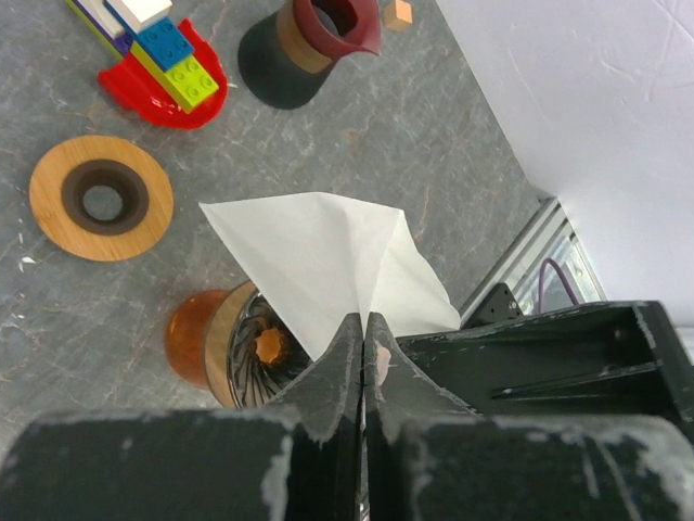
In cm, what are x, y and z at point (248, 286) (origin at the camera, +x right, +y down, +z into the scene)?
(-6.4, 1.7, 31.0)

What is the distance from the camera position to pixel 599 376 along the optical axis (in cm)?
13.7

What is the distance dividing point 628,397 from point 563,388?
0.065 ft

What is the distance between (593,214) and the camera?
728mm

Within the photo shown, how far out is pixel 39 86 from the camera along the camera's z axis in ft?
1.242

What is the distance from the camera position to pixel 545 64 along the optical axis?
63.4 centimetres

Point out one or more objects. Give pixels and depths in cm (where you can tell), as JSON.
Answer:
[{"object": "wooden ring", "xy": [102, 198]}, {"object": "white paper coffee filter", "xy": [319, 255], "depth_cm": 17.7}]

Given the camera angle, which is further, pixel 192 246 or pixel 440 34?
pixel 440 34

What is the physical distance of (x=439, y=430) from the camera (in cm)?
3.2

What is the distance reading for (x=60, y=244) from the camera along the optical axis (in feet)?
1.171

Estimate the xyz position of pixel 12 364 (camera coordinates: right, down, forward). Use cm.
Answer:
(-24.6, 7.6, 35.4)

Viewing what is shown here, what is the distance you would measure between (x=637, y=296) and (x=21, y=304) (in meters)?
0.845

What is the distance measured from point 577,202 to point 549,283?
5.51 inches

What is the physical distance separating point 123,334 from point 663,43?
2.149 ft

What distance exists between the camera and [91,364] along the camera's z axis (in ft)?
1.252

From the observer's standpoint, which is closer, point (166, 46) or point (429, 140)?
point (166, 46)

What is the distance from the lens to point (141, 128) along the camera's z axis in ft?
1.370
